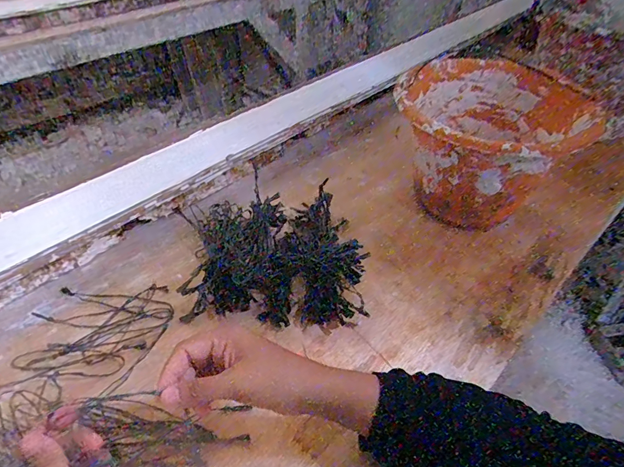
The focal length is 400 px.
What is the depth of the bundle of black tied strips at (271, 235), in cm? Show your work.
Endpoints: (196, 252), (369, 253)
Real span ≈ 22.0 cm
Span in the image = √((369 - 196)² + (253 - 252)²) = 173 px
Distance = focal length × real span / span in the image = 400 × 22.0 / 173 = 50.9 cm
